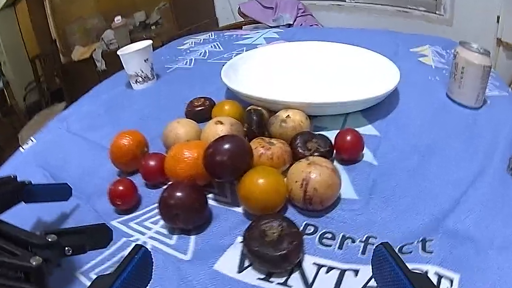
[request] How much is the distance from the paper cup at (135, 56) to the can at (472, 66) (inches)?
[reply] 21.8
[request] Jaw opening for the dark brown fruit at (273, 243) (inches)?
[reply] 1.5
